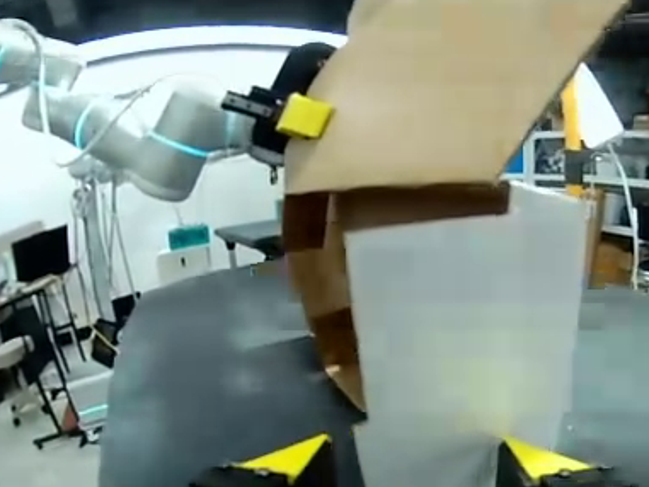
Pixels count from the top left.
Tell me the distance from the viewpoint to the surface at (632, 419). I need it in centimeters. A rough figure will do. 14 cm
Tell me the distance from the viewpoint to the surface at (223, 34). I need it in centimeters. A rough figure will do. 268 cm
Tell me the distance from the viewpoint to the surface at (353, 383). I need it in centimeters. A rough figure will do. 25 cm
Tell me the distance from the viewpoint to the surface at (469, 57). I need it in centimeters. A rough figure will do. 10 cm
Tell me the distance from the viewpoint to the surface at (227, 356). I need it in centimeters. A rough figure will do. 33 cm
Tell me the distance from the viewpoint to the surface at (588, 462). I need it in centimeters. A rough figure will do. 12 cm
